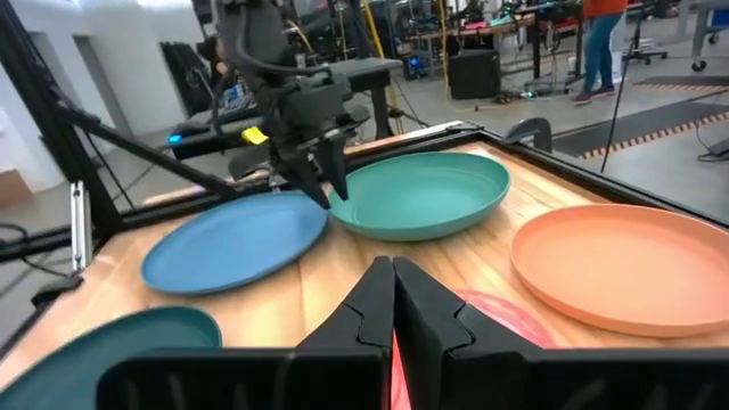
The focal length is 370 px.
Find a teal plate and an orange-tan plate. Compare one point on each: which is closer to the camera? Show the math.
Teal plate: pixel (422, 194), depth ≈ 55.6 cm
Orange-tan plate: pixel (623, 263), depth ≈ 34.4 cm
Compare the depths: 34.4 < 55.6
Closer: orange-tan plate
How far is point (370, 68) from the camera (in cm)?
107.2
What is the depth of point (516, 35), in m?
4.306
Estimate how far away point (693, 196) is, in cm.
180.9
